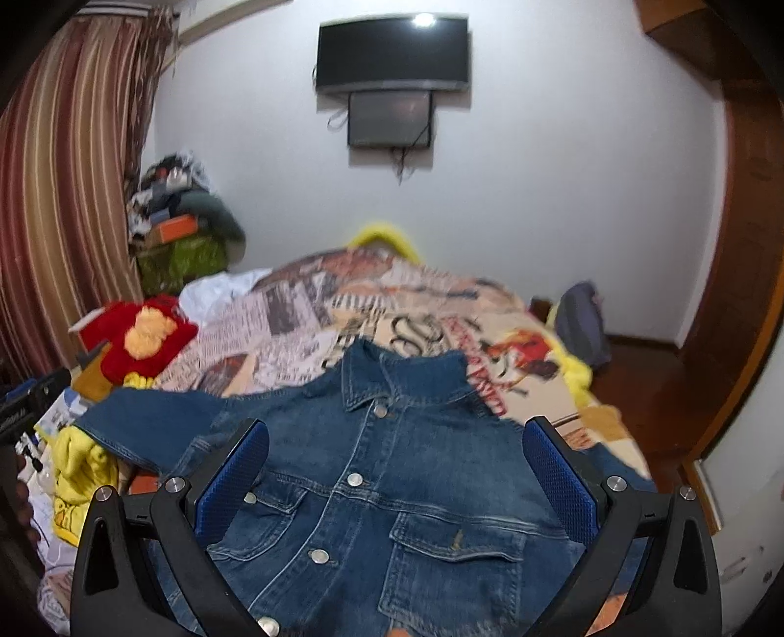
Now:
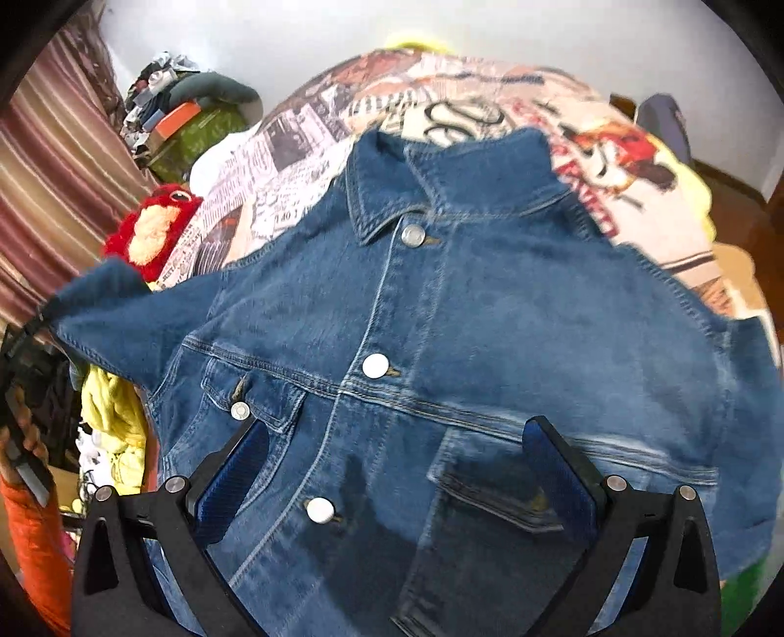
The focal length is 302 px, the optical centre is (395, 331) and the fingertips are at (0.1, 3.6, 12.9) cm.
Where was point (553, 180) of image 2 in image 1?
[465, 384]
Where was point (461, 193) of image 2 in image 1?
[410, 389]
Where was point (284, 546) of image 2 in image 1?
[294, 577]
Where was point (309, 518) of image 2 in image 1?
[312, 561]
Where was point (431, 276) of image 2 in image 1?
[389, 435]
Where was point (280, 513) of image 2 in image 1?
[290, 559]
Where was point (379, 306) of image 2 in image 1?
[357, 448]
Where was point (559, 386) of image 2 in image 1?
[462, 492]
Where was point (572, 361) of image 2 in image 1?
[469, 481]
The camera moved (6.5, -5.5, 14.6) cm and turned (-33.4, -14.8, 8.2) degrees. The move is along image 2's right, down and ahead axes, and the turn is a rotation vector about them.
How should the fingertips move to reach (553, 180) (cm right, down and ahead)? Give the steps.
Same point in image 1: (465, 384)
Lens distortion: too large to triangulate
Depth ≈ 18.8 cm
Right of the camera ≈ 12.3 cm
Down from the camera ≈ -11.7 cm
From the fingertips = (right, down, depth) - fingertips = (12.3, -11.7, 18.8) - (0.1, 3.6, 12.9) = (12.2, -15.3, 5.9) cm
Between the fingers? no
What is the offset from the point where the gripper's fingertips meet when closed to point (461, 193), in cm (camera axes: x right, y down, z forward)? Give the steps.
Same point in image 1: (410, 389)
Lens distortion: too large to triangulate
Depth ≈ 21.7 cm
Right of the camera ≈ 5.2 cm
Down from the camera ≈ -10.9 cm
From the fingertips = (right, down, depth) - fingertips = (5.2, -10.9, 21.7) - (0.1, 3.6, 12.9) = (5.1, -14.5, 8.8) cm
Between the fingers? no
